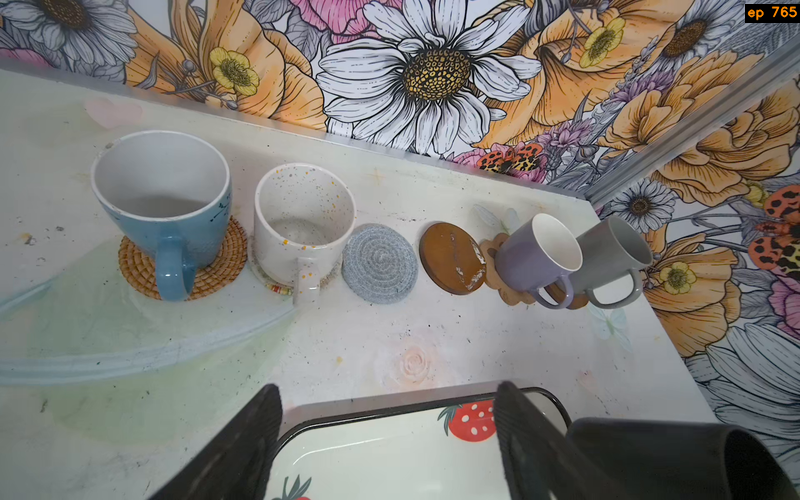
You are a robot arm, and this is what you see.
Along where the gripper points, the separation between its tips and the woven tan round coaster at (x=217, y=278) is 180 millimeters.
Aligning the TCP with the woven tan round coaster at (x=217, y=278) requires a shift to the left.
